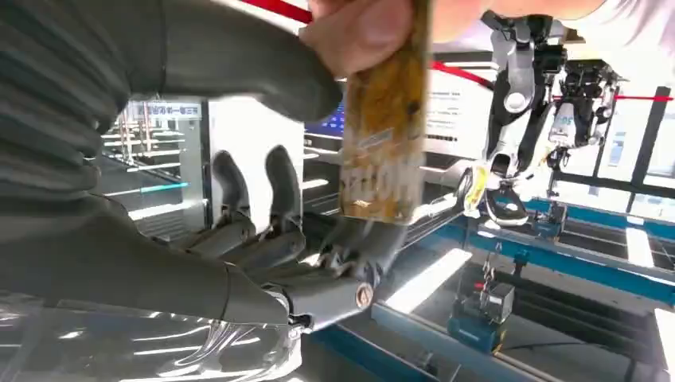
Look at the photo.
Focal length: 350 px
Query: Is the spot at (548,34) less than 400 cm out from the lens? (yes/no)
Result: yes
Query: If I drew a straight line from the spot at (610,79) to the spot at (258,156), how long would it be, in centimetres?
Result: 370.8 cm
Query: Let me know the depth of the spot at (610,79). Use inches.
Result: 136.5 in
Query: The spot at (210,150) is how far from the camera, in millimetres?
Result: 3514 mm
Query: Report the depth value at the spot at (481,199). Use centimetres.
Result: 194.8 cm
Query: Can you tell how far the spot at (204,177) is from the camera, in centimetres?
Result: 382.3 cm
